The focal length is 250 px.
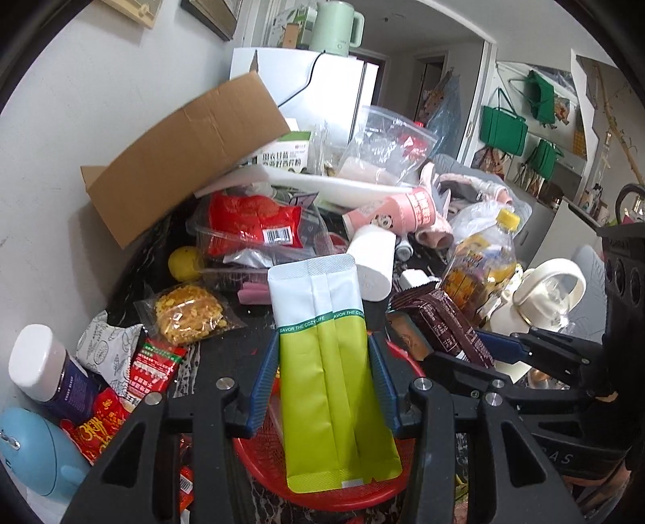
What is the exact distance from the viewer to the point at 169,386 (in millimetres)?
211

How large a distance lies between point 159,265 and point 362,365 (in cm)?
38.0

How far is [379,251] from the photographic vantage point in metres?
0.372

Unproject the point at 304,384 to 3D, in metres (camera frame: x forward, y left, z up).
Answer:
(0.105, 0.007, -0.051)

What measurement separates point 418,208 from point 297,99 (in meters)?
0.586

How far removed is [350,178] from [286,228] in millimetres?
242

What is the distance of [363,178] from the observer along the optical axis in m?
0.501

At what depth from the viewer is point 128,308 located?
273 mm

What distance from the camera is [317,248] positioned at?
1.205ft

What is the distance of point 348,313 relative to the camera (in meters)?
0.125

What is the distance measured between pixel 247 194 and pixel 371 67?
0.733 meters

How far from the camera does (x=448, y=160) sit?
0.706 meters

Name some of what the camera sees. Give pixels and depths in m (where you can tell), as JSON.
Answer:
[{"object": "white-capped jar", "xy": [44, 367]}, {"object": "flat pouch", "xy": [315, 290], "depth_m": 0.132}, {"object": "tipped cardboard box", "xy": [182, 161], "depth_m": 0.204}, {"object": "red mesh basket", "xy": [258, 464]}]

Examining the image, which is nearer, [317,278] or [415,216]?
[317,278]

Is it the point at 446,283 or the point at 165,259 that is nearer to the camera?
the point at 446,283

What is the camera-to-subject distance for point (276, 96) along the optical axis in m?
0.663

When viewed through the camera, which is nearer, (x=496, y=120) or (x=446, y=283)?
(x=446, y=283)

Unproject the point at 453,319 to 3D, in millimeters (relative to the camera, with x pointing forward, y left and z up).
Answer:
(141, -85, -30)
